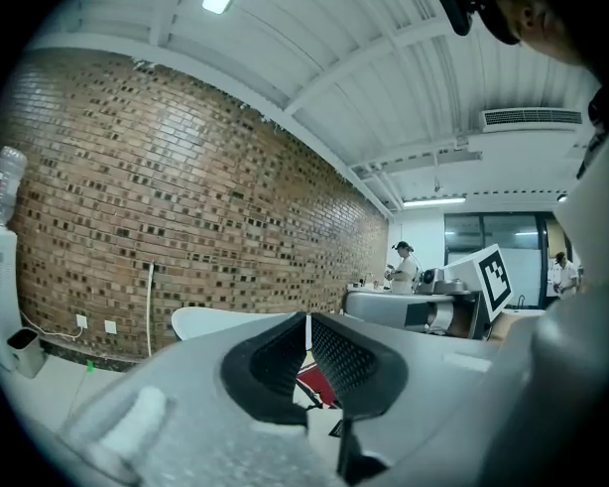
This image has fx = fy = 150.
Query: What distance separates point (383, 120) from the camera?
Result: 141.2 centimetres
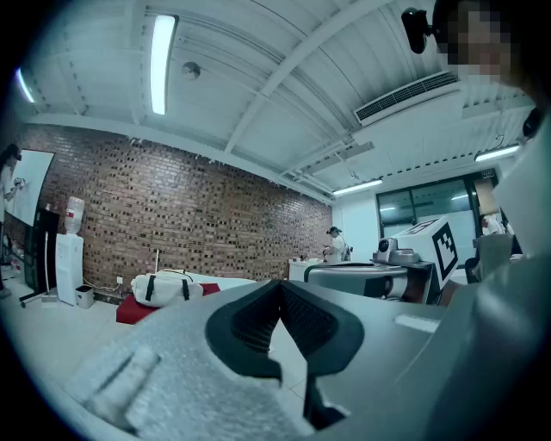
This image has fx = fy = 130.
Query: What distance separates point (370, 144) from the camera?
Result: 167.5 centimetres
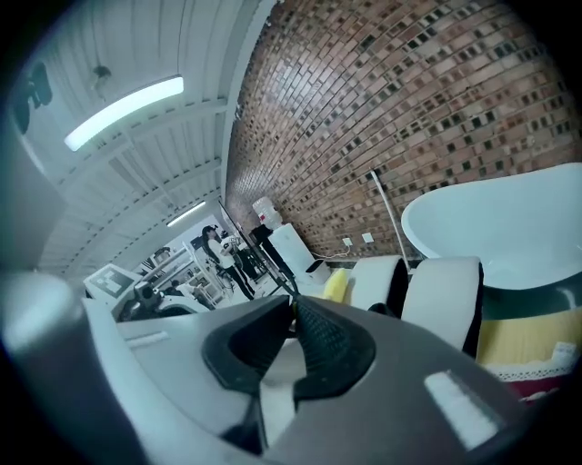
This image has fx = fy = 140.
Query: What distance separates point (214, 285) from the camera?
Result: 338.7 centimetres
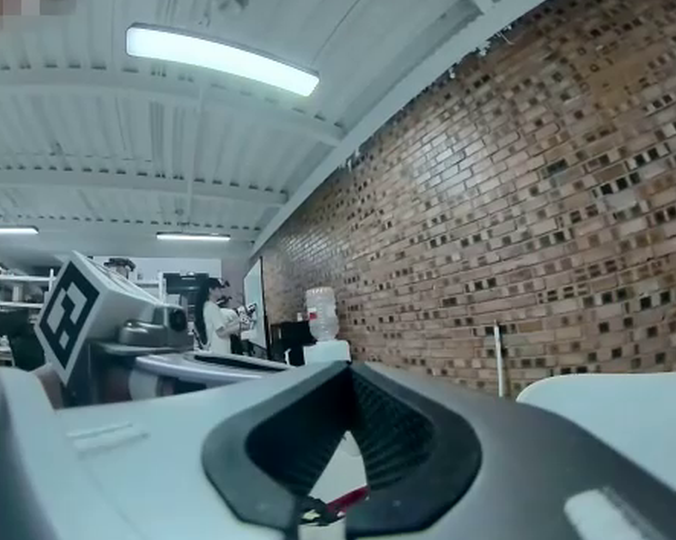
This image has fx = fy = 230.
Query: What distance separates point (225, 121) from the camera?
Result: 185.9 centimetres
